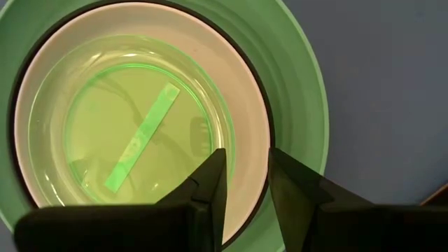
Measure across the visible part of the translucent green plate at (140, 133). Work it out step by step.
Physical span ≈ 14.7 cm
Opposite edges: (29, 122), (229, 117)
Span in the image = √((229 - 29)² + (122 - 117)²) = 200 px
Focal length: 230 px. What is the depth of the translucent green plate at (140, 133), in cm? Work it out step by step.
Distance = focal length · physical span / span in the image = 230 · 14.7 / 200 = 16.9 cm
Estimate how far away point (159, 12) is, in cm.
14.4
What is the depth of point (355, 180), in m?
0.175
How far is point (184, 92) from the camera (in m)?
0.163
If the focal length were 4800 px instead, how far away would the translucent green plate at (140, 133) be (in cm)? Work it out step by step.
Distance = focal length · physical span / span in the image = 4800 · 14.7 / 200 = 352.8 cm
